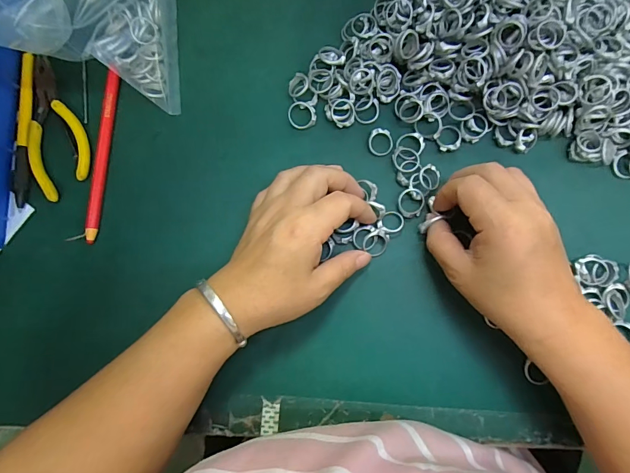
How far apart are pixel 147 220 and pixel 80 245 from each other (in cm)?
5.6

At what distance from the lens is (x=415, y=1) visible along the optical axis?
300mm

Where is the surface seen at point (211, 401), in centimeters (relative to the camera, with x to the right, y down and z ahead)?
(-7.8, 12.5, 28.5)

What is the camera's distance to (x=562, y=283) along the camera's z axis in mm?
233

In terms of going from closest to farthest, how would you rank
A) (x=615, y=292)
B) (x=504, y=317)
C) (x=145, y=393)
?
(x=145, y=393), (x=504, y=317), (x=615, y=292)

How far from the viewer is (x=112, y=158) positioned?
1.015 ft

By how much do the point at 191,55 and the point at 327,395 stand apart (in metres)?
0.302

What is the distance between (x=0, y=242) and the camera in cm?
30.3

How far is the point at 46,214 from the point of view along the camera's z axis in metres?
0.306

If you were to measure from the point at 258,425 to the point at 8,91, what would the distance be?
32.6 cm

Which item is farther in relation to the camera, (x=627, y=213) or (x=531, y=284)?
(x=627, y=213)

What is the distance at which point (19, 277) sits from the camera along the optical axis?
0.301 metres

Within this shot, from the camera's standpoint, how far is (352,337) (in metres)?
0.291

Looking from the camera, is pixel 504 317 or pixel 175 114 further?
pixel 175 114

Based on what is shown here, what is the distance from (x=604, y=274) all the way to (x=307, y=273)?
0.746 ft

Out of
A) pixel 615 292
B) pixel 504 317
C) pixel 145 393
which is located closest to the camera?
pixel 145 393

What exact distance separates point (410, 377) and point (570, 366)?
0.343ft

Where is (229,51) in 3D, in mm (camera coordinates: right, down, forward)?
(-74, -161, 330)

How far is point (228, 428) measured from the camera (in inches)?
11.09

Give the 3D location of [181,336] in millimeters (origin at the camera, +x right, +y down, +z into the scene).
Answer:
(-80, 60, 227)

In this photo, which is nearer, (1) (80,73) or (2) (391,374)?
(2) (391,374)

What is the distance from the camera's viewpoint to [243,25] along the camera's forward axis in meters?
0.333

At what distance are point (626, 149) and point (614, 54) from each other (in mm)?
74
